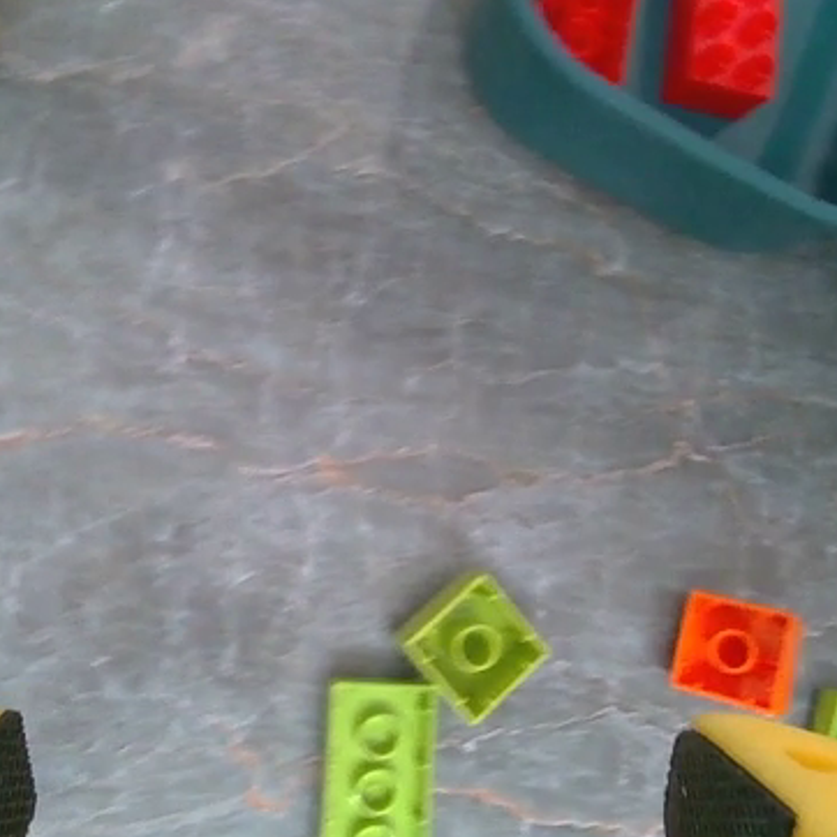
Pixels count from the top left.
Mirror the photo across its vertical centre line. From the small green brick at 470,639, which way is the orange brick at 736,650 now, right or left?
left
If I want a cropped picture showing the orange brick at 736,650 without the small green brick at 470,639, should I cut from the left or right side?
left
